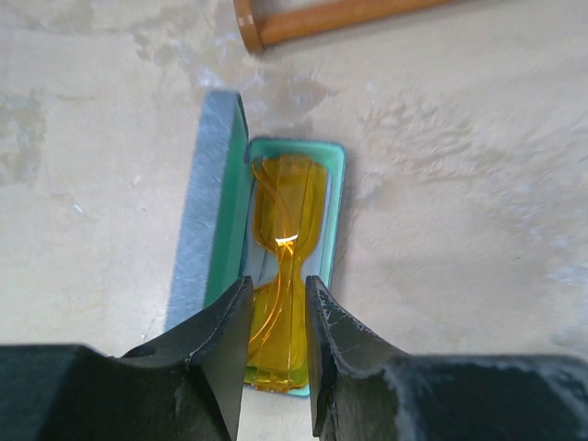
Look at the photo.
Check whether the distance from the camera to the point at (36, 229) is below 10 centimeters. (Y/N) N
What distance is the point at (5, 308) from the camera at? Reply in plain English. The distance between the lens and the point at (5, 308) is 26.6 centimeters.
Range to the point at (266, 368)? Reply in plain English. Looking through the camera, the point at (266, 368) is about 22.2 centimeters away.
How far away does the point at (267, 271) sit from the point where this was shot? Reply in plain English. The camera depth at the point at (267, 271) is 23.2 centimeters.
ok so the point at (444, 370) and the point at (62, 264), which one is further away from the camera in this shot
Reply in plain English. Between the point at (62, 264) and the point at (444, 370), the one that lies farther from the camera is the point at (62, 264).
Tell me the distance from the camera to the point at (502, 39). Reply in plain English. The camera sees the point at (502, 39) at a depth of 24.6 centimeters.
